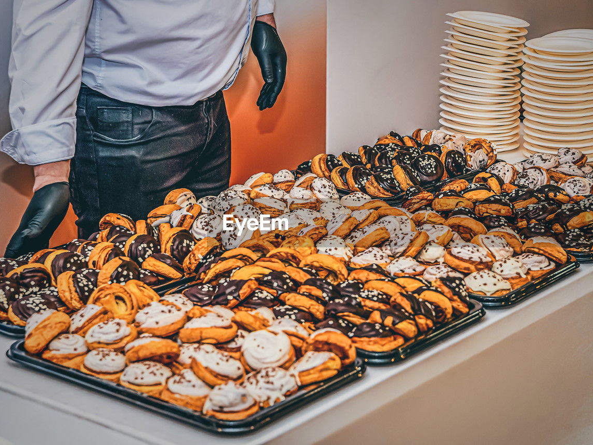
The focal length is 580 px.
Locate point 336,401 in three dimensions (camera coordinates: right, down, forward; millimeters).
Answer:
(57, 258, 832)

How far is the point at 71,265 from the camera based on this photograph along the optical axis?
1.17 metres

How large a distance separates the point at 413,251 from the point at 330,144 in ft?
3.77

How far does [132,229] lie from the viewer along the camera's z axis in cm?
137

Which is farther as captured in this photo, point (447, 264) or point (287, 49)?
point (287, 49)

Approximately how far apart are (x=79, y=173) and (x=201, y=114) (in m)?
0.43

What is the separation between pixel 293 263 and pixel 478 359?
0.39 metres

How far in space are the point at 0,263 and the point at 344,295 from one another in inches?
28.1

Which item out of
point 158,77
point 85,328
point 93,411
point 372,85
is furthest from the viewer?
point 372,85

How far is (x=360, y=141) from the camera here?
2.40 m

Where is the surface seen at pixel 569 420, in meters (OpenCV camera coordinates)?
(0.62, 0.45, 1.31)

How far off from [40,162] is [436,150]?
4.31 ft

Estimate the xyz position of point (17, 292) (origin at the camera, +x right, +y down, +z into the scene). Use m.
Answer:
(-0.52, 0.13, 1.09)

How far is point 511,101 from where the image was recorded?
8.07ft

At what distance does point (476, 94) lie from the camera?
2.41m

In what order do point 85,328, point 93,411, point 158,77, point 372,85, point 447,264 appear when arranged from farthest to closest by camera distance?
point 372,85
point 158,77
point 447,264
point 85,328
point 93,411

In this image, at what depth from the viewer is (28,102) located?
1375 mm

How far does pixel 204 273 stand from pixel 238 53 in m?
1.01

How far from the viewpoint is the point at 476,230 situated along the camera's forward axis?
4.36 feet

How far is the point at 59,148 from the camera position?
143 cm

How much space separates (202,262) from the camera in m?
1.21

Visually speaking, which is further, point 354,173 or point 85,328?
point 354,173

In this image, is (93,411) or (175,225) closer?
(93,411)
